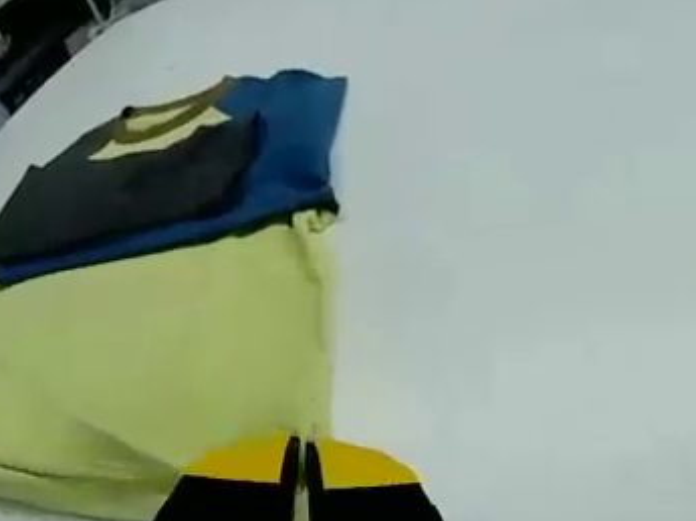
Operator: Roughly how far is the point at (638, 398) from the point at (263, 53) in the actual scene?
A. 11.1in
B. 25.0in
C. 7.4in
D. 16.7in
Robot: D. 16.7in
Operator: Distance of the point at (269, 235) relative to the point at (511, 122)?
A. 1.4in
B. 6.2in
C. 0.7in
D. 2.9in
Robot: B. 6.2in
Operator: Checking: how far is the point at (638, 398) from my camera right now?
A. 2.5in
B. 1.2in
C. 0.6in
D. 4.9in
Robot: D. 4.9in
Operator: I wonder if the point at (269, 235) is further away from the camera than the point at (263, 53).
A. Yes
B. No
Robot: B. No
